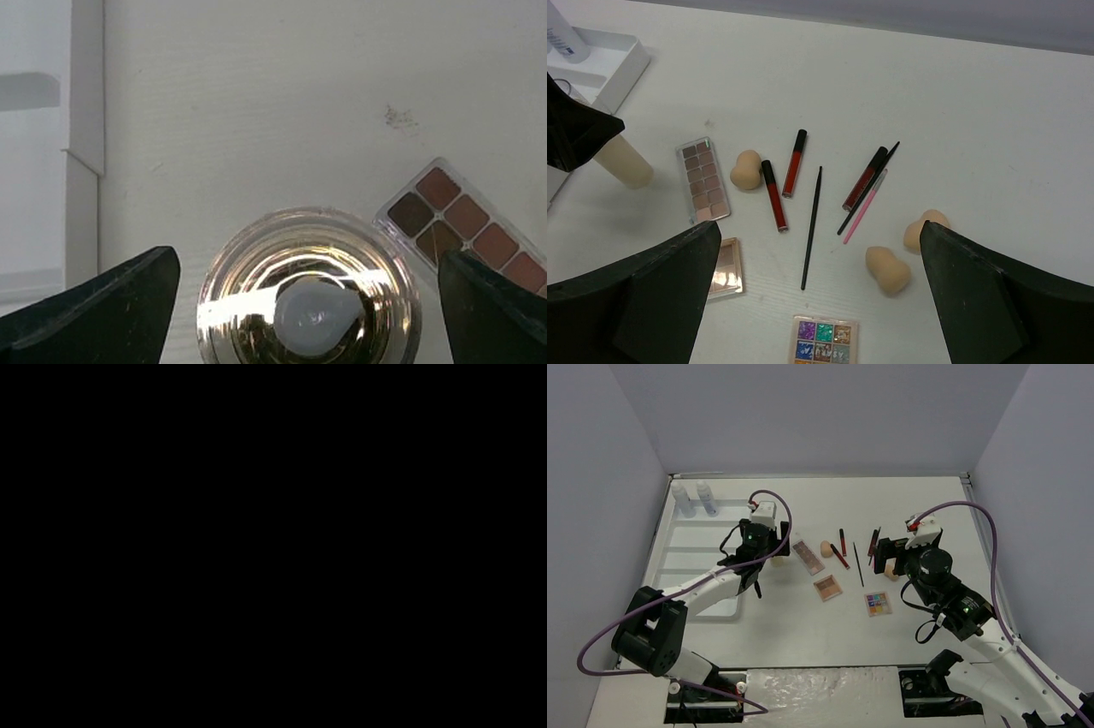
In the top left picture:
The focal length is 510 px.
From the tips of the fingers, how far is it to the white tray seen at column 83, row 78?
[A] 6.7 in
[B] 11.8 in
[C] 3.7 in
[D] 2.1 in
[A]
Where is the long brown palette seen at column 475, row 233 left-right relative to the gripper fingers, and how far?
[A] left by 3.2 in
[B] right by 3.2 in
[B]
Exercise: find the lateral displacement from the fingertips to the amber bottle seen at column 309, row 317. Report lengths in inches.
Right by 0.1 in.
